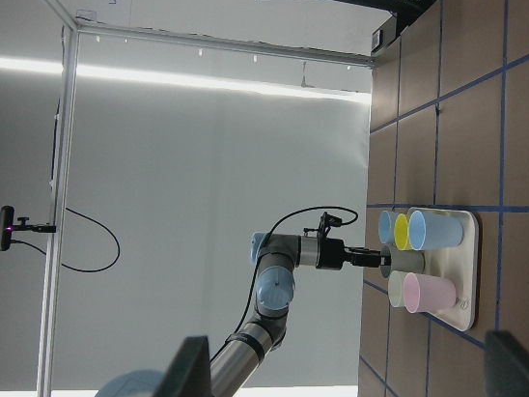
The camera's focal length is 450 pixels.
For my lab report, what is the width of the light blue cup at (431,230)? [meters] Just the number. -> 0.066
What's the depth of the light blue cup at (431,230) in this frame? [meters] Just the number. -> 0.838
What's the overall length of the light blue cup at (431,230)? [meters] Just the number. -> 0.101
